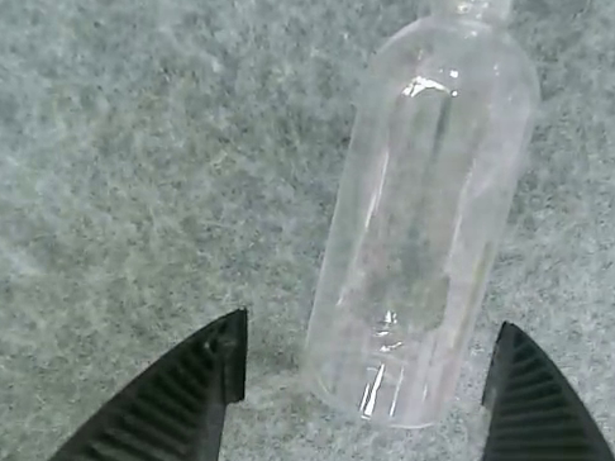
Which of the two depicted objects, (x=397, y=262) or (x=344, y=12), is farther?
(x=397, y=262)

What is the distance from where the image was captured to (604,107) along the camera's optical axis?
167 mm

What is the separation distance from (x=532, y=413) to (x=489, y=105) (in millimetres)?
92

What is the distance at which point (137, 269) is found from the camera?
0.512 ft

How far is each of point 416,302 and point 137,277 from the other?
0.08 m

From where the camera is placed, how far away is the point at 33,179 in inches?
5.73

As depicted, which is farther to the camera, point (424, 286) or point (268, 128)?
point (424, 286)

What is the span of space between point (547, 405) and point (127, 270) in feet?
0.36

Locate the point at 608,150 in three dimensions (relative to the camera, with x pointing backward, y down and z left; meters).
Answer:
(-0.171, -0.024, -0.090)

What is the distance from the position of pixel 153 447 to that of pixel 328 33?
108 millimetres

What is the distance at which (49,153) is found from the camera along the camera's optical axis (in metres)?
0.14

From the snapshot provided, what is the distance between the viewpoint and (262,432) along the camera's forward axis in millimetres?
176

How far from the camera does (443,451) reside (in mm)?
190

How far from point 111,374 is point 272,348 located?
0.05 metres

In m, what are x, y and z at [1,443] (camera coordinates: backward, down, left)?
(-0.161, 0.060, 0.086)

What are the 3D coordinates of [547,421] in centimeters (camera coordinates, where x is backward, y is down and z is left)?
(-9.5, 3.2, -4.0)

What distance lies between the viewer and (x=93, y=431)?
0.295 ft

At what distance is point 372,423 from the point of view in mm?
182

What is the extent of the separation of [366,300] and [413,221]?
0.03 metres

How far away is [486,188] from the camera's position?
0.17 meters

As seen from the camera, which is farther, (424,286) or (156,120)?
(424,286)
